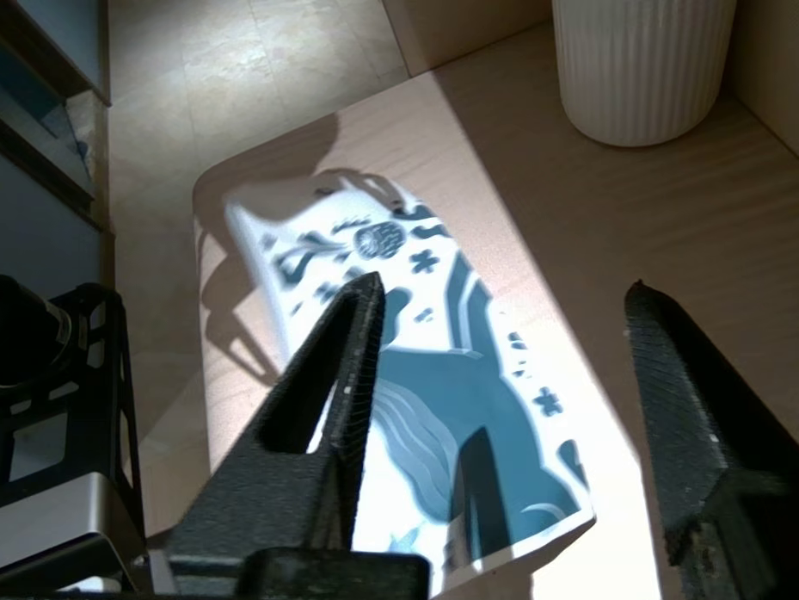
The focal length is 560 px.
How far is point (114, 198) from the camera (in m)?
1.85
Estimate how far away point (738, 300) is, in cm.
26.1
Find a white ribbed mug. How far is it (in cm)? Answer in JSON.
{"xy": [642, 48], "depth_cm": 27.1}
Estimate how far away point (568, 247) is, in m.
0.30
